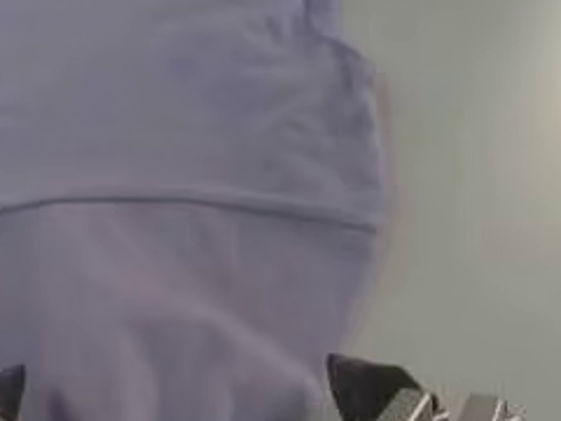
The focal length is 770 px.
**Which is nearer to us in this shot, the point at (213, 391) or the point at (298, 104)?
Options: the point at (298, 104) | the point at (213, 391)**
the point at (213, 391)

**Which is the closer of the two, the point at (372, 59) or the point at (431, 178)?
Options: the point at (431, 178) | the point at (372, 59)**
the point at (431, 178)

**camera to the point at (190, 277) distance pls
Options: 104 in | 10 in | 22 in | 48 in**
10 in

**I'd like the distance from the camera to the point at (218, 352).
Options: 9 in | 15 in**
9 in

